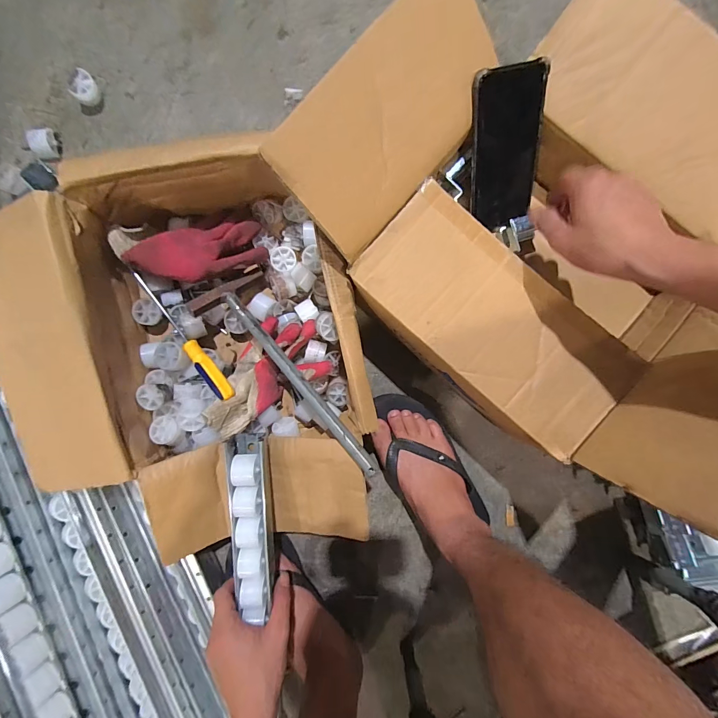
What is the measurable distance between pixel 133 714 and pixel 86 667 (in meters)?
0.094

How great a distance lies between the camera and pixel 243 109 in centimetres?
51.6

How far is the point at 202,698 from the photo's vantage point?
0.478 metres

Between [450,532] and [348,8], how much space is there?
74.3cm

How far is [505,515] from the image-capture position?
0.541 meters

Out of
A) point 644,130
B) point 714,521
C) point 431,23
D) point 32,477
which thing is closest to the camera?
point 714,521

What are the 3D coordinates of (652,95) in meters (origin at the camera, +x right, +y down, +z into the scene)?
(0.309, -0.277, 0.376)

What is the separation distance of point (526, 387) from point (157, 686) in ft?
1.969

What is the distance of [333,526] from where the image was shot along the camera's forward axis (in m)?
0.443

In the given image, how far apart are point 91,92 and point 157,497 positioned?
0.548m

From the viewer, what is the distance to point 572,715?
0.582 feet

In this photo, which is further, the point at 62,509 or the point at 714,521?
the point at 62,509

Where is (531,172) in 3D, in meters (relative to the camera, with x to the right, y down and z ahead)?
(0.208, -0.225, 0.432)

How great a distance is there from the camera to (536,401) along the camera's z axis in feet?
1.261

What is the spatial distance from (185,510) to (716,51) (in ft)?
2.433

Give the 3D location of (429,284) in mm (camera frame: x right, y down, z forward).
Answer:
(77, -80, 387)

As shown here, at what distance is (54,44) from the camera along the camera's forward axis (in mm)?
502

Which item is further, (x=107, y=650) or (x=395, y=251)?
(x=107, y=650)

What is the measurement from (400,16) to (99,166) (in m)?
0.338

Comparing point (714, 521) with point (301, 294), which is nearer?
point (714, 521)

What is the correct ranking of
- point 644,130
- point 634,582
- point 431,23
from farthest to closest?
1. point 634,582
2. point 644,130
3. point 431,23

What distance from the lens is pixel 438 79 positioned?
36.5cm

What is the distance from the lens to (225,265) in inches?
17.48
